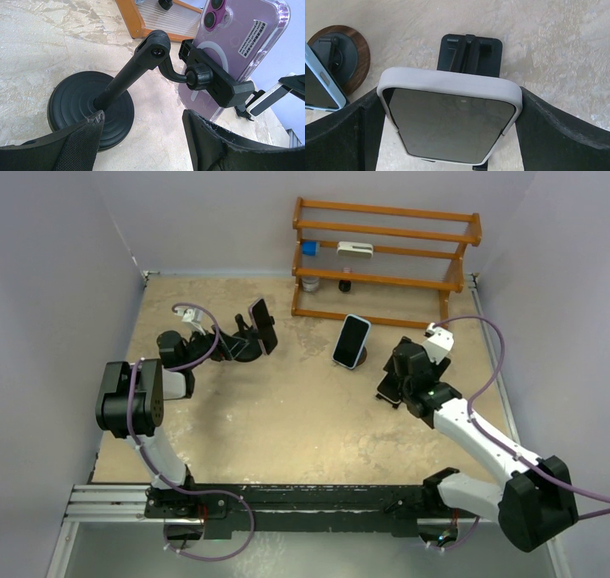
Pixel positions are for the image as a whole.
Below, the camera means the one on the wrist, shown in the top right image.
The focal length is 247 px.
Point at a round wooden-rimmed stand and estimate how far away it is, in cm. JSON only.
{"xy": [353, 48], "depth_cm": 29.8}
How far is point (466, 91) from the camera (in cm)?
11.7
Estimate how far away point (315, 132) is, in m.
0.079
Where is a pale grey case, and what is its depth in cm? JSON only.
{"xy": [448, 125], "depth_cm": 15.1}
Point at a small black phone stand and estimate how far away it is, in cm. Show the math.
Location: (471, 53)
Opposite edges: (440, 50), (501, 58)
Size in the image = sqrt((501 - 440)^2 + (58 - 50)^2) = 62 px
Physical size: about 6.8 cm
Depth = focal length * physical size / size in the image = 247 * 6.8 / 62 = 27.1 cm
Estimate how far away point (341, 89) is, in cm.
26.8
